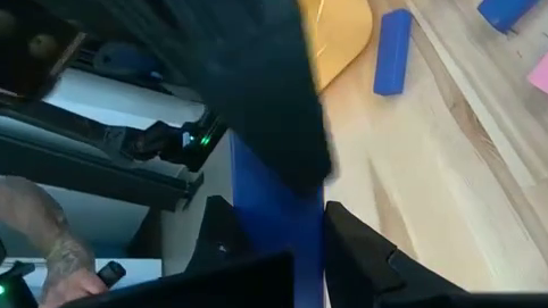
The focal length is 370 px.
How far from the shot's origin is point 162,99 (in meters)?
2.899

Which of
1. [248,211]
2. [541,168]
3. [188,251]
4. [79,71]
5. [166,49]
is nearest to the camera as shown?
[166,49]

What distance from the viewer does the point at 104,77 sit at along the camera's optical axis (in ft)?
8.849

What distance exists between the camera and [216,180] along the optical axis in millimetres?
2867

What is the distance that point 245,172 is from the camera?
100 mm

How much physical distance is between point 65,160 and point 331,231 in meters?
3.149

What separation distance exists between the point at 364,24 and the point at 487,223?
8.61 inches

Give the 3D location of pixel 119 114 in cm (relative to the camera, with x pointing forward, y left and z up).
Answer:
(278.6, 114.1, 29.7)

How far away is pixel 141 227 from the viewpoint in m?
3.998

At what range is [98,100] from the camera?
2710 mm

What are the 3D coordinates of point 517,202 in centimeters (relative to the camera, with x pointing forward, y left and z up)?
(23.2, -15.8, -3.2)

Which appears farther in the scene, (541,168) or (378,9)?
(378,9)

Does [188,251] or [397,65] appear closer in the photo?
[397,65]

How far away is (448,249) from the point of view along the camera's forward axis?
0.268m

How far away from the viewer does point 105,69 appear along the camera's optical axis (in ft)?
6.132

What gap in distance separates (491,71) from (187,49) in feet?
0.843

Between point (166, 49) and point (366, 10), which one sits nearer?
point (166, 49)

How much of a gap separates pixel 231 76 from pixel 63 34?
0.090 m

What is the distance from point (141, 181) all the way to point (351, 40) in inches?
119.18

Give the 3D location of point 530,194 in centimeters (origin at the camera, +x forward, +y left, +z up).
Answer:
(22.6, -16.3, -2.6)

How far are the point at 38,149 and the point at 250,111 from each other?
10.182 ft

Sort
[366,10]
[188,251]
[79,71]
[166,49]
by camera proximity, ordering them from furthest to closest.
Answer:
1. [188,251]
2. [79,71]
3. [366,10]
4. [166,49]

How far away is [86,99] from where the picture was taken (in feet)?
8.796
